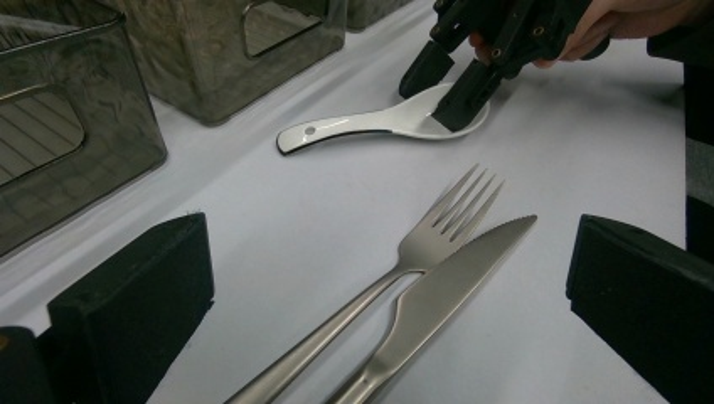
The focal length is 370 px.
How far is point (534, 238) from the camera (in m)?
0.189
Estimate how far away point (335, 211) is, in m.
0.190
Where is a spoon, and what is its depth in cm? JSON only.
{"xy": [404, 120], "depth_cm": 23.1}
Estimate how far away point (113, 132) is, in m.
0.167
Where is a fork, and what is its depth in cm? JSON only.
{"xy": [442, 231], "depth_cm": 18.6}
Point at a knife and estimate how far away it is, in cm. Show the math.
Position in the image: (435, 297)
Edges: (409, 287), (444, 321)
Span in pixels = sqrt((444 - 409)^2 + (321 - 287)^2) = 49 px
Real span: about 2.0 cm
Depth = focal length * real span / span in pixels = 370 * 2.0 / 49 = 15.1 cm
